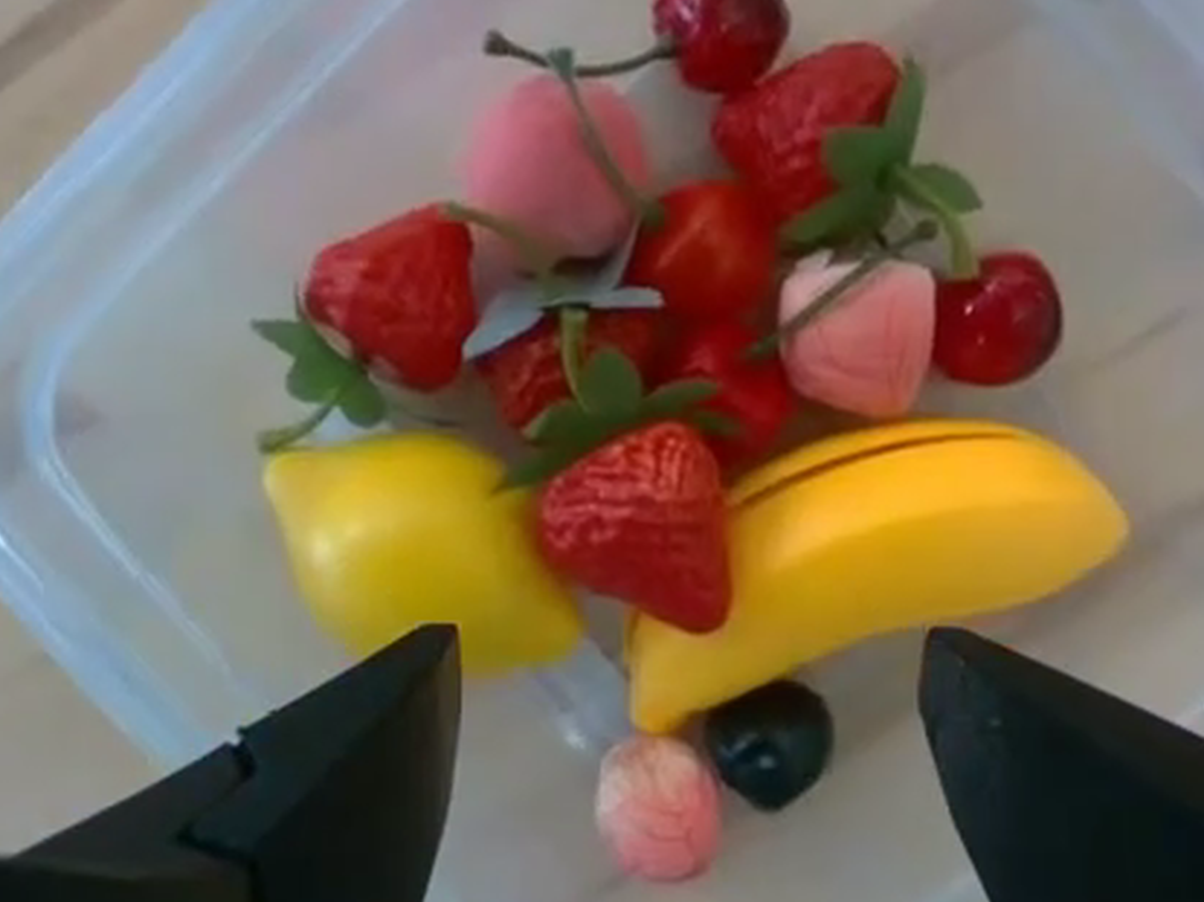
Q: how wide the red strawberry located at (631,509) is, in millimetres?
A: about 31 millimetres
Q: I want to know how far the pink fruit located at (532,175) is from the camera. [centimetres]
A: about 16.8 centimetres
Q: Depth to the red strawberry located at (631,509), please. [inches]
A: about 5.9 inches
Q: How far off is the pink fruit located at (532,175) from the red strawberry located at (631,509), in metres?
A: about 0.065 metres
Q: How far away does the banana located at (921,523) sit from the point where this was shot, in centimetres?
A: about 16.0 centimetres
